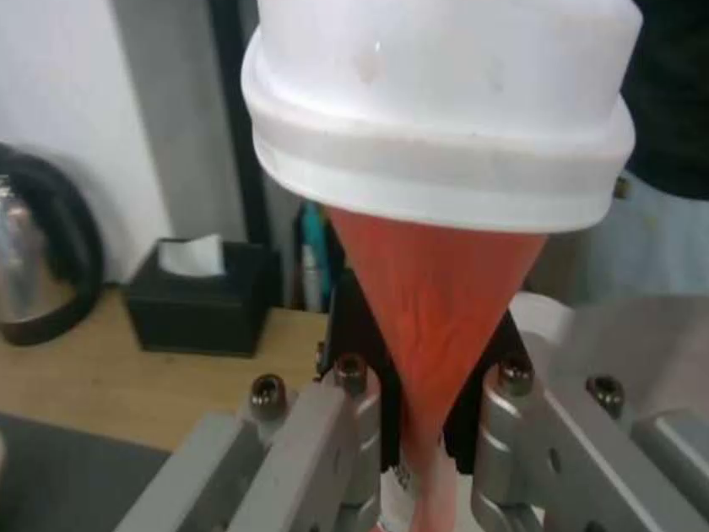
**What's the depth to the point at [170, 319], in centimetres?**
67.9 centimetres

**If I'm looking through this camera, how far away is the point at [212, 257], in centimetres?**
70.5 centimetres

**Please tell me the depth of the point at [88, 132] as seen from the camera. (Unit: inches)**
26.3 inches

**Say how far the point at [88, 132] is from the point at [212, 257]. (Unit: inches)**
9.4 inches

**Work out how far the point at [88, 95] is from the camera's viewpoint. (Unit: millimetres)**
639 millimetres

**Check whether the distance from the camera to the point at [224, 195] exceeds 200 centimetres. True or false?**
false

